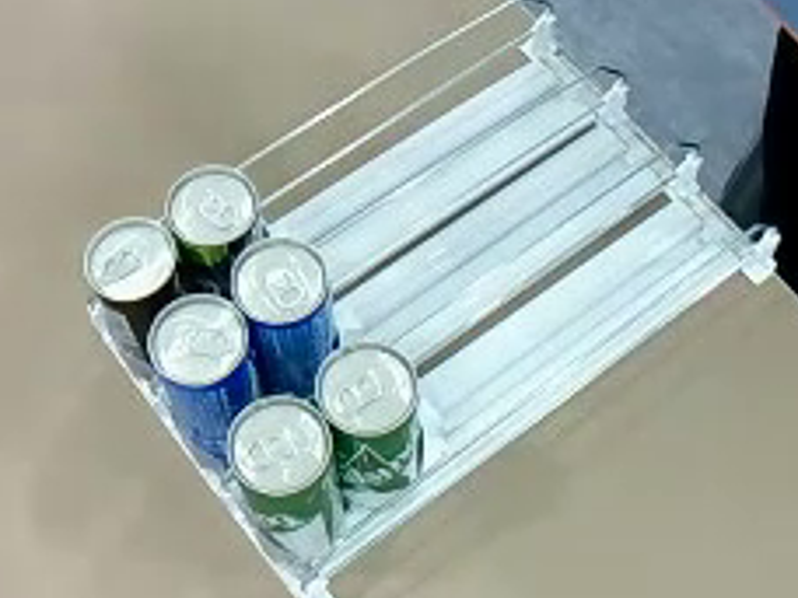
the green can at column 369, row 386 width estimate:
4.4 cm
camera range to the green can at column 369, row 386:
62.6 cm
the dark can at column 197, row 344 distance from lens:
62.7 cm
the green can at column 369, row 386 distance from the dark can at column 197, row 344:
9.1 cm
